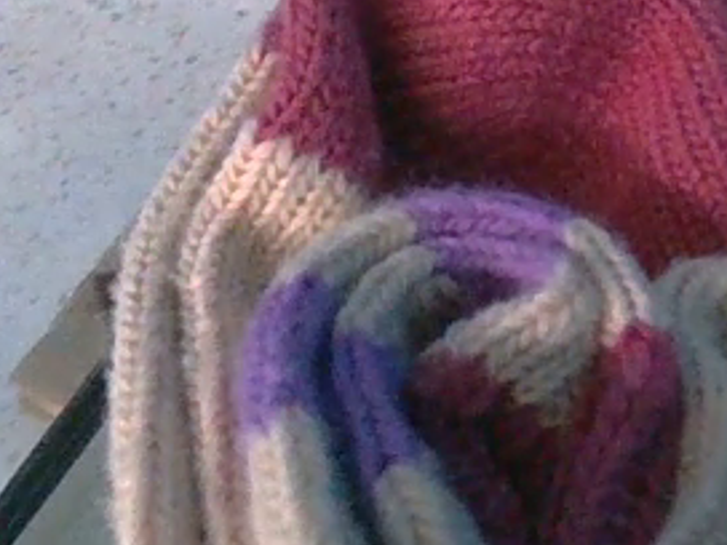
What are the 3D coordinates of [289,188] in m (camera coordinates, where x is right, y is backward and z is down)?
(-0.005, -0.075, -0.006)

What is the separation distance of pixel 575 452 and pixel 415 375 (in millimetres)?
12

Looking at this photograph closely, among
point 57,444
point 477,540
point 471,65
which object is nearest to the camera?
point 477,540

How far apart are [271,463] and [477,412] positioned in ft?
0.05

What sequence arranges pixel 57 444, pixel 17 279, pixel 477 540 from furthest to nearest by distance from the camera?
pixel 17 279
pixel 57 444
pixel 477 540

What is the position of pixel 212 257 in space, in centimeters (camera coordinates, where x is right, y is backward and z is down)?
(-1.0, -7.3, -0.1)

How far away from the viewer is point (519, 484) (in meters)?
0.07

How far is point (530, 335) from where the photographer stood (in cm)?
7.2

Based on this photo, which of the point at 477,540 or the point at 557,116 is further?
the point at 557,116

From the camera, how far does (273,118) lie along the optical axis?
0.247 ft

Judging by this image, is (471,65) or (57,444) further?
(57,444)

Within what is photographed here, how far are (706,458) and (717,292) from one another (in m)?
0.01

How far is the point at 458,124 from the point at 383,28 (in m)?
0.01

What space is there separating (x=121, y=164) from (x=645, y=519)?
31.5 cm

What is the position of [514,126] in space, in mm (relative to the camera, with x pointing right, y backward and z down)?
(13, -88, -12)

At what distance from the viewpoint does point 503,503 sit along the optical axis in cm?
7.2

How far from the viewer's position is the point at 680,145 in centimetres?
7.8

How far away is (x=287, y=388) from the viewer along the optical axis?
6.6 cm

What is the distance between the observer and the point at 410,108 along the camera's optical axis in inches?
3.46

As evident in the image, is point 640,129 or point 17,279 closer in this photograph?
point 640,129

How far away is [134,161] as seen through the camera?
0.36 meters

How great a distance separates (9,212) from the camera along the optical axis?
372 millimetres

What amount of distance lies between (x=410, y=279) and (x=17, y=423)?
28.7cm
